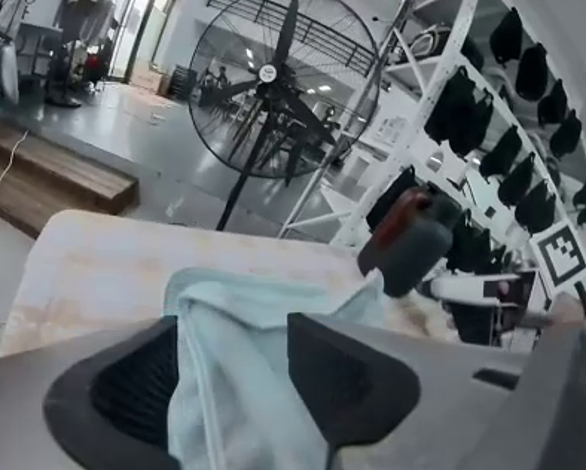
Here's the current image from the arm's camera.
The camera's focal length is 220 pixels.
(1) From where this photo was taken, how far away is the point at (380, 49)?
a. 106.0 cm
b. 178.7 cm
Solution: a.
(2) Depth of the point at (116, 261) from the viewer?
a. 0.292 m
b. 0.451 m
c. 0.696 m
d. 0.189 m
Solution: d.
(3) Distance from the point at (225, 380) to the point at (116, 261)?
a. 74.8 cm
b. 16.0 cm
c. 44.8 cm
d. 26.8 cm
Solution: b.
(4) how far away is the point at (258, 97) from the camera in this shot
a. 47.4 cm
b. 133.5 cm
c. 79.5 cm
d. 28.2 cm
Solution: c.
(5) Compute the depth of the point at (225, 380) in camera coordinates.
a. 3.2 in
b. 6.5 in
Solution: b.
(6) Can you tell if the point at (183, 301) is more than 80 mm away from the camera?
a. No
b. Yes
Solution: b.
